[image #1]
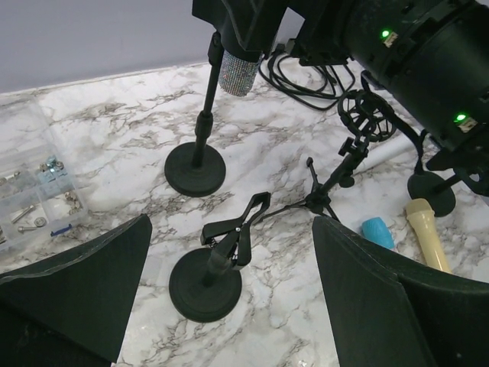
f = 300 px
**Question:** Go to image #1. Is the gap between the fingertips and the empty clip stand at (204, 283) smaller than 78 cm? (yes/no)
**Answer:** yes

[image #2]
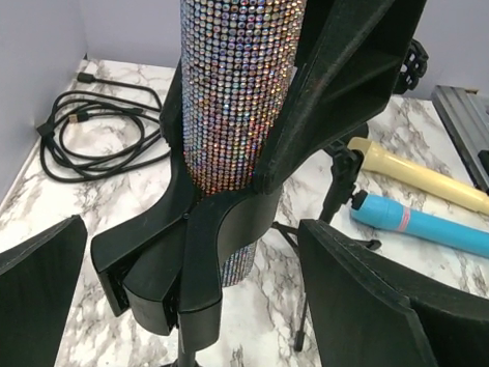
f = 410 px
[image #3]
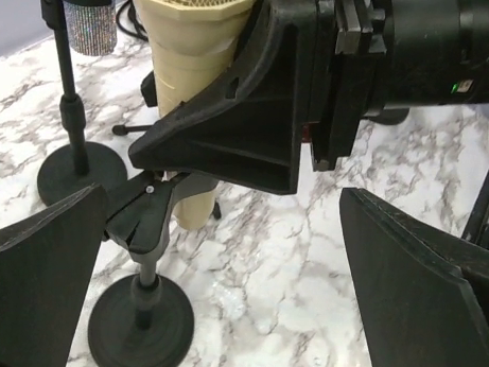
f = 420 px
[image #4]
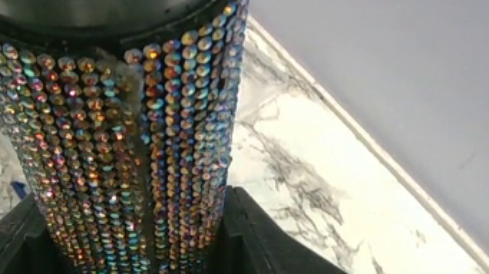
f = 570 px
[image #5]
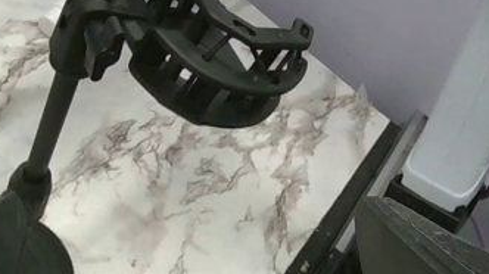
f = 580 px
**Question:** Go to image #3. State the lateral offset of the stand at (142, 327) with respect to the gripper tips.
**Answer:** 9.8 cm left

